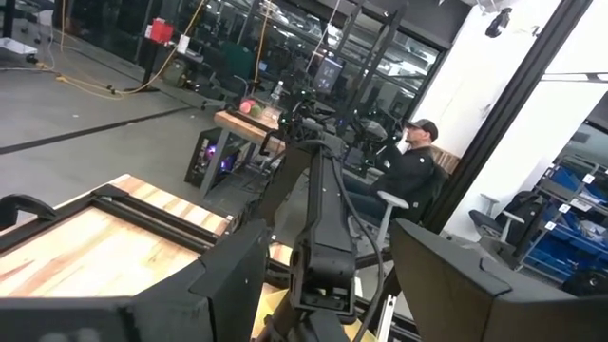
The seated person at column 404, row 171 — depth?
=> In camera coordinates, the seated person at column 404, row 171 has a depth of 233 cm.
Tell me if the spot at pixel column 21, row 65 is farther away than the spot at pixel column 441, row 57.
=> No
Find the distance between the spot at pixel column 513, row 247 and the camera.
=> The spot at pixel column 513, row 247 sits 378 cm from the camera.
Is the spot at pixel column 93, row 69 or is the spot at pixel column 72, row 187 the farther one from the camera?
=> Out of the spot at pixel column 93, row 69 and the spot at pixel column 72, row 187, the one further from the camera is the spot at pixel column 93, row 69.
I want to know how far the spot at pixel column 28, row 105 is from the camera.
=> The camera is separated from the spot at pixel column 28, row 105 by 281 cm.
How far is the spot at pixel column 444, row 104 from me, looking through this camera?
=> Relative to the camera, the spot at pixel column 444, row 104 sits at a depth of 451 cm.
